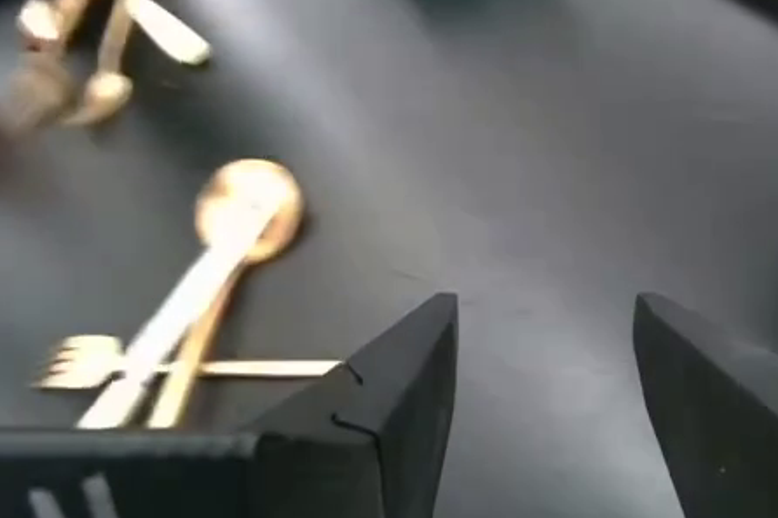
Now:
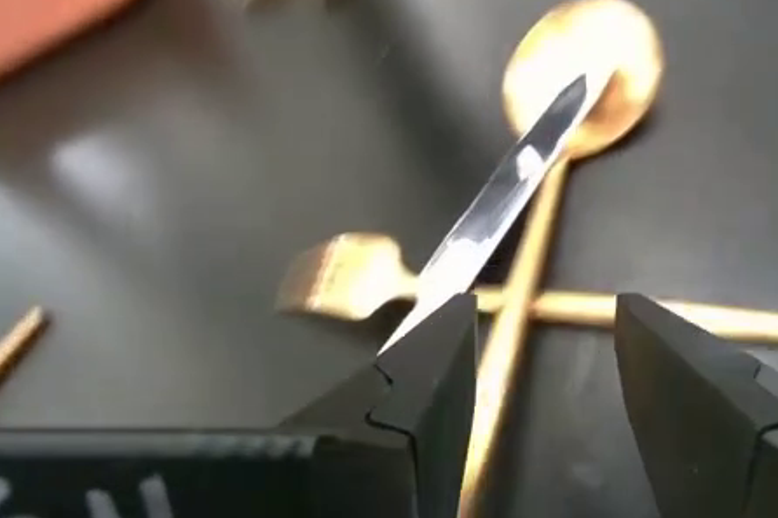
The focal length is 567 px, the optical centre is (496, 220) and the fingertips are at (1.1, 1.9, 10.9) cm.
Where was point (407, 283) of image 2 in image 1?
[119, 361]
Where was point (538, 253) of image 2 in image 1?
[210, 333]
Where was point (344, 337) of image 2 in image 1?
[77, 401]
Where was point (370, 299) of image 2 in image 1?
[93, 373]
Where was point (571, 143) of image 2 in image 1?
[248, 254]
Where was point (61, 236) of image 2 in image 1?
out of view
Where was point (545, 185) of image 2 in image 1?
[226, 283]
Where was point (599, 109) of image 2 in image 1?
[267, 231]
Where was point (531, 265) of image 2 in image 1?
[203, 342]
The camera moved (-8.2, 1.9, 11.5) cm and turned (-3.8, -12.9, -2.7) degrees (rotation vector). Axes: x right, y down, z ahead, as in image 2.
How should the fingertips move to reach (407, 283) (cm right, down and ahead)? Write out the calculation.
Same point in image 1: (119, 361)
Lens distortion: small
Without the rotation = (119, 361) rotated by (3.8, 12.9, 2.7) degrees = (280, 296)
Shift in x = 280 − 407 = -127 px
Pixels from centre = 280 − 496 = -216 px
Depth = (focal length × move right − pixels from centre × move ahead) / shift = (567 × (-8.2) − (-216) × 11.5) / (-127) = (-4649.4 − (-2484)) / (-127) = -2165.4 / (-127) = 17.1 cm
Right of the camera = (x − centre x) × depth / focal length = (407 − 496) × 17.1 / 567 = -2.7 cm
Down from the camera = (y − centre y) × depth / focal length = (283 − 220) × 17.1 / 567 = 1.9 cm
From the fingertips = (right, down, depth) − fingertips = (-2.7, 1.9, 17.1) − (1.1, 1.9, 10.9) = (-3.8, 0.0, 6.2) cm
If I closed now, would that point be between the fingertips? no
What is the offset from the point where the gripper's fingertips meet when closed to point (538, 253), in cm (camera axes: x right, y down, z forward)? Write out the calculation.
Same point in image 1: (210, 333)
Lens distortion: small
Without the rotation = (210, 333) rotated by (3.8, 12.9, 2.7) degrees = (354, 277)
Shift in x = 354 − 538 = -184 px
Pixels from centre = 354 − 496 = -142 px
Depth = (focal length × move right − pixels from centre × move ahead) / shift = (567 × (-8.2) − (-142) × 11.5) / (-184) = (-4649.4 − (-1633)) / (-184) = -3016.4 / (-184) = 16.4 cm
Right of the camera = (x − centre x) × depth / focal length = (538 − 496) × 16.4 / 567 = 1.2 cm
Down from the camera = (y − centre y) × depth / focal length = (253 − 220) × 16.4 / 567 = 1.0 cm
From the fingertips = (right, down, depth) − fingertips = (1.2, 1.0, 16.4) − (1.1, 1.9, 10.9) = (0.1, -0.9, 5.5) cm
If I closed now, would that point be between the fingertips? no
